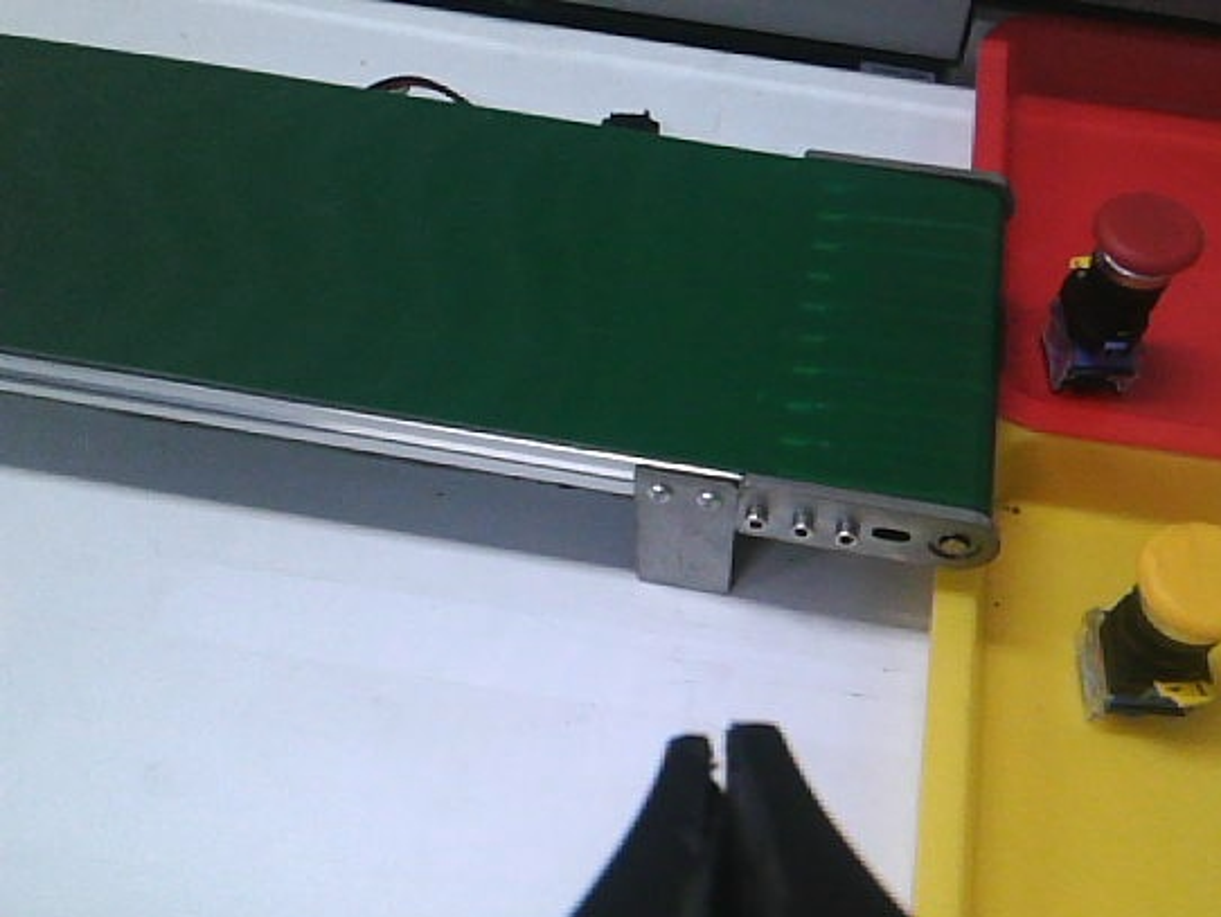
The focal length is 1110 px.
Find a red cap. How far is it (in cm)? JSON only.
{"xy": [1150, 235], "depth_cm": 39.1}
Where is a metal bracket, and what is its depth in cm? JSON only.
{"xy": [683, 505], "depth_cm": 35.3}
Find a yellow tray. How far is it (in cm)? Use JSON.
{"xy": [1199, 895], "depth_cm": 34.4}
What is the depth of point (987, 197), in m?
0.412
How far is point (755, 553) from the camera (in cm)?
40.9
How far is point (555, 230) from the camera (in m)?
0.394
